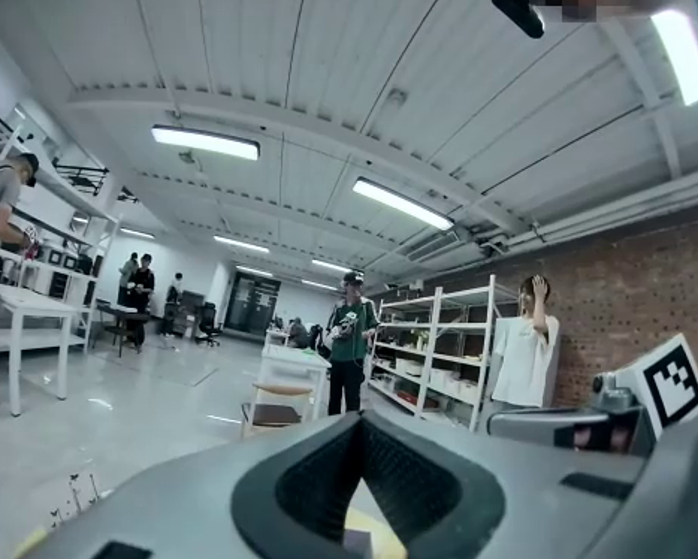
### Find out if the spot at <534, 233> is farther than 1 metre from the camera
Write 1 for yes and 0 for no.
1

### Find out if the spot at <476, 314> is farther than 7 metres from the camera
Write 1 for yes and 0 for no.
0

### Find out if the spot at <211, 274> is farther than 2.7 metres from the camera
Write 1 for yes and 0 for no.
1

